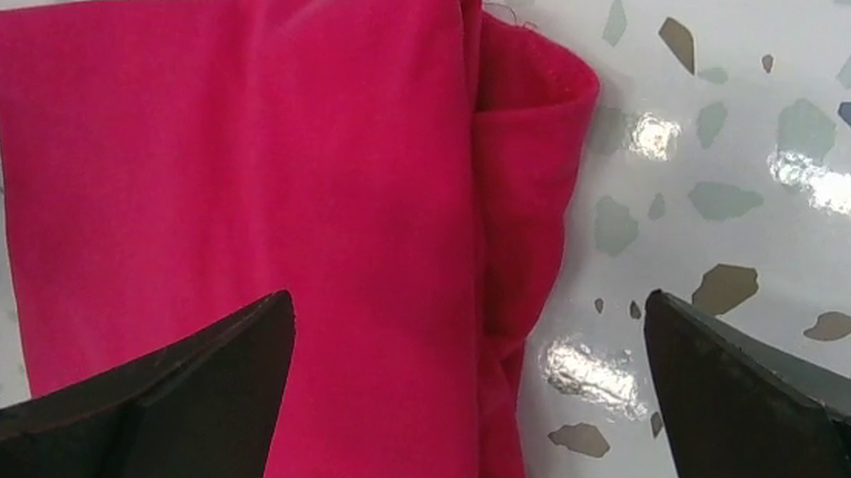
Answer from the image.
**Question:** The pink cloth at (359, 150) left of the gripper?
[1] Yes
[2] No
**Answer:** 1

**Question:** For this image, determine the depth of the pink cloth at (359, 150).
[1] 7.5 inches
[2] 4.0 inches
**Answer:** 1

